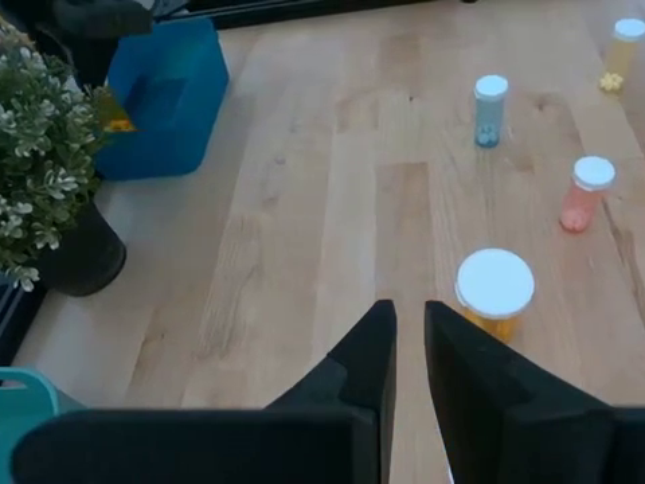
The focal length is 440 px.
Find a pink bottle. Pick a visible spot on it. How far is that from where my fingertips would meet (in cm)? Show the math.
Where the fingertips would meet: at (412, 322), depth ≈ 11.0 cm
Pink bottle: at (593, 176), depth ≈ 29.5 cm
Forward = object depth - fingertip depth = 29.5 - 11.0 = 18.5 cm
Right of the fingertips ≈ 14.1 cm
Down from the fingertips ≈ -6.7 cm
Distance = √(forward² + right² + down²) = √(18.5² + 14.1² + (-6.7)²) = 24.2 cm
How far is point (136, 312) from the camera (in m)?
0.363
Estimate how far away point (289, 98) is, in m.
0.492
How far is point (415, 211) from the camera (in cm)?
37.8
